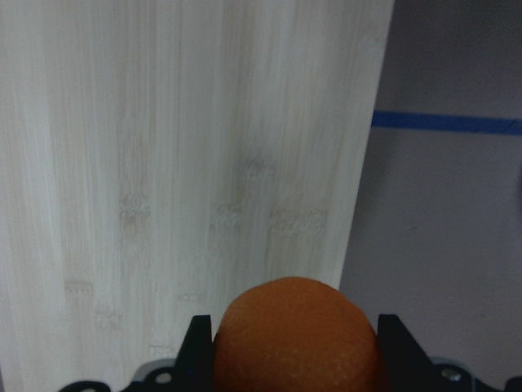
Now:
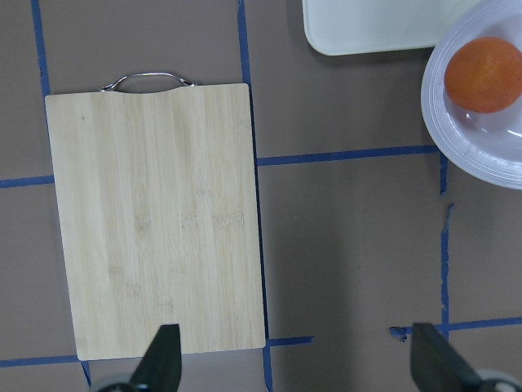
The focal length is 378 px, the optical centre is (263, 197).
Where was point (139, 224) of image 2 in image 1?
[126, 211]
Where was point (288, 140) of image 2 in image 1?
[442, 85]
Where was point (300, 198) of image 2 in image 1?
[432, 197]
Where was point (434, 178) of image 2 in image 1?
out of view
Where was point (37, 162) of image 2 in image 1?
out of view
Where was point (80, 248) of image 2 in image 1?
[9, 241]
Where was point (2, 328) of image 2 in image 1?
out of view
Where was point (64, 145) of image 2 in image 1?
out of view
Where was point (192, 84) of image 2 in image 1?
out of view
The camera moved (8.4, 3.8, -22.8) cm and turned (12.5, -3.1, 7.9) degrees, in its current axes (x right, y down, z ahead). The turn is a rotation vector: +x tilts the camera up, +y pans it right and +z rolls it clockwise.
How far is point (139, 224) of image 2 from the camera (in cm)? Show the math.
Match in image 1: (126, 211)
Lens distortion: small
Corrected for the turn = (126, 211) rotated by (-12.5, 3.1, -7.9) degrees = (153, 312)
Shift in y = 312 − 224 = 88 px
Pixels from centre = 312 − 197 = 115 px
Depth = (focal length × move down − pixels from centre × move ahead) / shift = (378 × 3.8 − 115 × (-22.8)) / 88 = (1436.4 − (-2622)) / 88 = 4058.4 / 88 = 46.1 cm
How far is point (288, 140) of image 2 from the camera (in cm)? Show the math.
Match in image 1: (442, 85)
Lens distortion: small
Corrected for the turn = (442, 85) rotated by (-12.5, 3.1, -7.9) degrees = (447, 145)
Shift in x = 447 − 288 = 159 px
Pixels from centre = 447 − 263 = 184 px
Depth = (focal length × move right − pixels from centre × move ahead) / shift = (378 × 8.4 − 184 × (-22.8)) / 159 = (3175.2 − (-4195.2)) / 159 = 7370.4 / 159 = 46.4 cm
